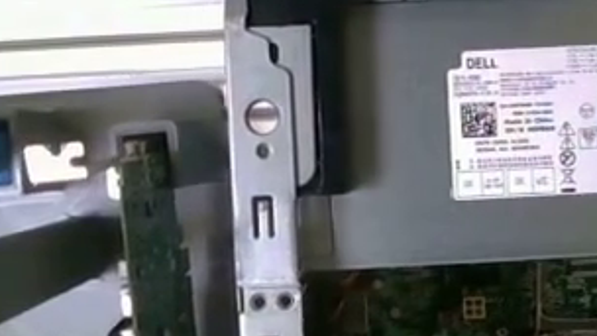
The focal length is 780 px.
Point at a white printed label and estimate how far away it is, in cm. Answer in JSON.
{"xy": [562, 118], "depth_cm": 22.3}
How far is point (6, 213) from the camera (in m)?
0.37
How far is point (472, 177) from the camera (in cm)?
22.3
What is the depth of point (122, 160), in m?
0.30
